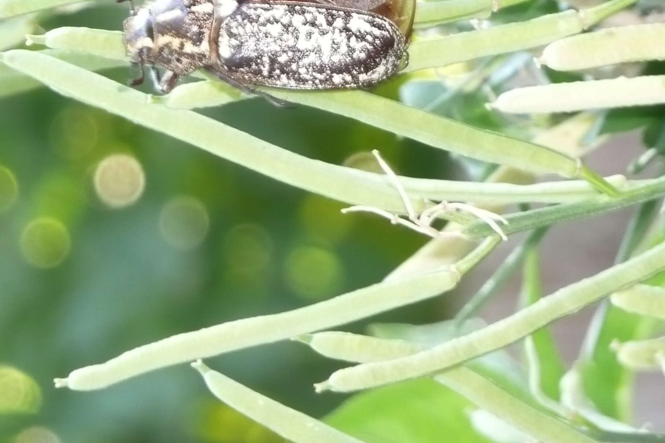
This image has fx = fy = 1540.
depth from camera for the green seed pod at x=560, y=299
Tell me briefly.
Answer:
Roughly 16.3 centimetres from the viewpoint.
How far does the long slender seed pod at x=246, y=142 lie from the point of view of this shot? Tell me briefly.
Answer:
Roughly 16.9 centimetres from the viewpoint.
Say the depth of the small insect at x=278, y=16. Tell me briefly.
Answer:
20.7 centimetres from the camera.
Which is further off, point x=299, y=46 or point x=395, y=196? Answer in a sentence.
Answer:
Point x=299, y=46 sits farther back.
